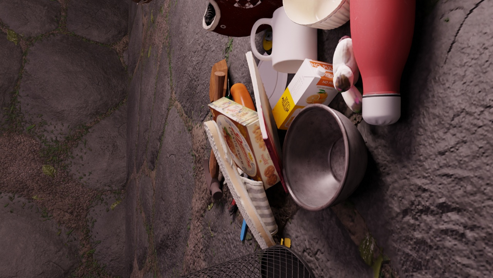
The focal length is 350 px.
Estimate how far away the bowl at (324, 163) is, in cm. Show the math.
Opposite edges: (318, 104), (318, 210)
Physical size: about 14.9 cm
Size in pixels = 210 - 104 = 106 px
Distance from the camera = focal length * physical size / size in pixels = 350 * 14.9 / 106 = 49.2 cm
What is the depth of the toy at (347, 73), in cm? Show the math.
Opposite edges: (344, 35), (353, 111)
Physical size: about 10.2 cm
Size in pixels = sqrt((353 - 344)^2 + (111 - 35)^2) = 77 px
Distance from the camera = focal length * physical size / size in pixels = 350 * 10.2 / 77 = 46.4 cm
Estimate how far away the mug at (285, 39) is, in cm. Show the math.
Opposite edges: (250, 39), (317, 39)
Physical size: about 11.1 cm
Size in pixels = 317 - 250 = 67 px
Distance from the camera = focal length * physical size / size in pixels = 350 * 11.1 / 67 = 58.0 cm
